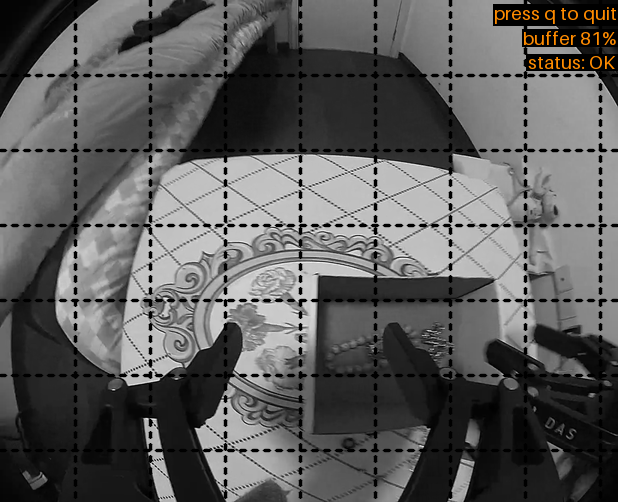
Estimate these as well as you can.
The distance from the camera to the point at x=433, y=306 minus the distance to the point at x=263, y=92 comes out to -84.2 cm.
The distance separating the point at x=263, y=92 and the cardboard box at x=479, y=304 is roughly 141.2 cm.
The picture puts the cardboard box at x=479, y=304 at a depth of 19.9 cm.
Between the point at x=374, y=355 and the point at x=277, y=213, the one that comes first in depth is the point at x=374, y=355.
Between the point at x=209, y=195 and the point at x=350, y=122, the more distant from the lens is the point at x=350, y=122.
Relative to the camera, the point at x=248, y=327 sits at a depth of 22.9 cm.
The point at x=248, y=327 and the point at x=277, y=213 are 13.5 cm apart.
